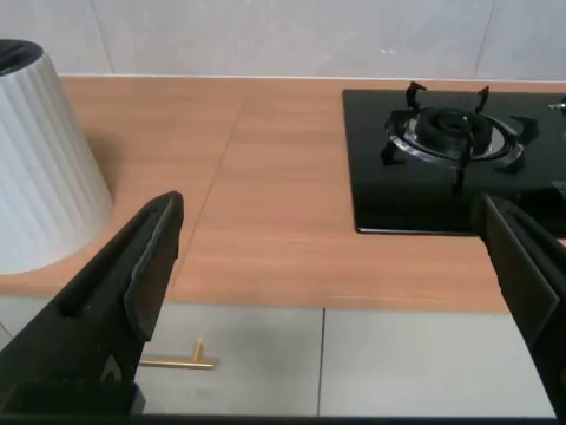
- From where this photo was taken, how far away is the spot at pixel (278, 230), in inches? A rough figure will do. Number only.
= 18
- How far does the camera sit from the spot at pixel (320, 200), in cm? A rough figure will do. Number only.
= 51
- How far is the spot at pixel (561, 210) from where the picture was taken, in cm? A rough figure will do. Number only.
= 48
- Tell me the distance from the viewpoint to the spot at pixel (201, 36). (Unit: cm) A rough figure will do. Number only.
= 80
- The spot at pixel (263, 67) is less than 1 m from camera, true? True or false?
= true
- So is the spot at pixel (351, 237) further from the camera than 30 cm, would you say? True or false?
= true
